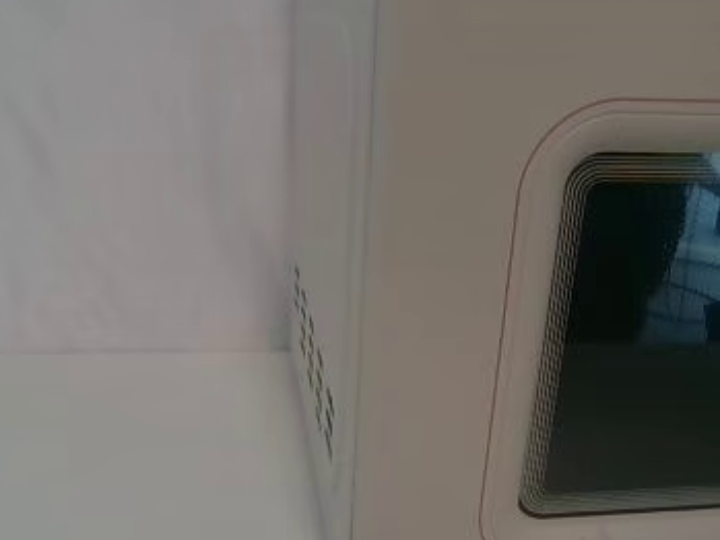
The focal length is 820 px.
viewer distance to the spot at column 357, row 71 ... 24.2 cm.
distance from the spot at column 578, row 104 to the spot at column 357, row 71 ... 6.4 cm.
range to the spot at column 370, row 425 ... 24.7 cm.
